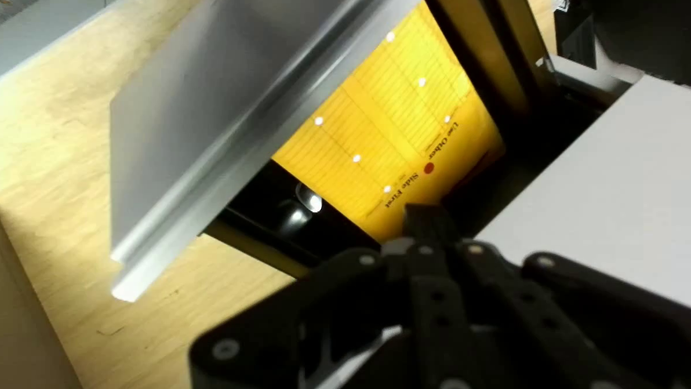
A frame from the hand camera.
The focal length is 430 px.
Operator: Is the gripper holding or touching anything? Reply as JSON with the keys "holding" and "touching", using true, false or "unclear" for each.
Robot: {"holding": "unclear", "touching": "unclear"}
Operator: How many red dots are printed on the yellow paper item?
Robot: There is one red dot.
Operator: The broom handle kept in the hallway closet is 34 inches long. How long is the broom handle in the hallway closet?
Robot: 34 inches
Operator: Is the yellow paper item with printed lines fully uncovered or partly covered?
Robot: Partly covered
Operator: does the point at [484, 64] sit further than 700 millimeters away from the lens
Robot: No
Operator: Can you tell how far the yellow envelope at pixel [395, 123] is from the camera?
Robot: 516 millimeters
Operator: Figure out the depth difference between the point at [65, 311] and the closer point at [517, 205]
Robot: 268 millimeters
Operator: how far is it the yellow envelope at pixel [395, 123] to the point at [591, 32]
Robot: 551 millimeters
